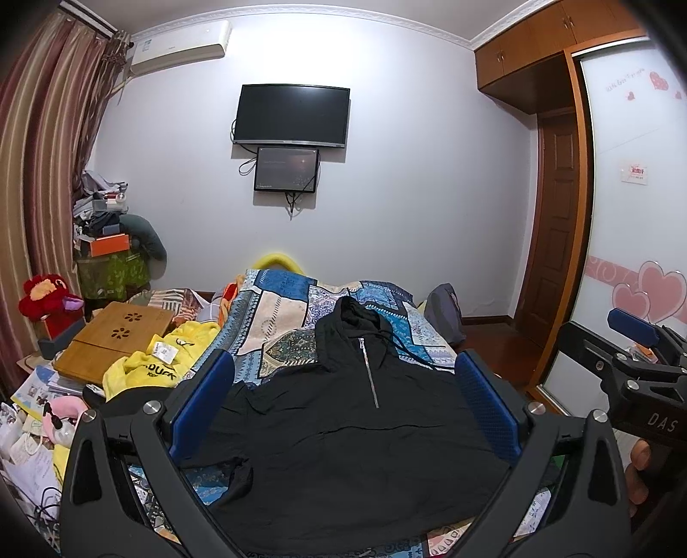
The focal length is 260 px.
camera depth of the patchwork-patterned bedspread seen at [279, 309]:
85.1cm
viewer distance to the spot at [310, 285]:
103.3cm
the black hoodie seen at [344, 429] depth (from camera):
36.0cm
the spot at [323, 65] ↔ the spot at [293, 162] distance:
75.1cm
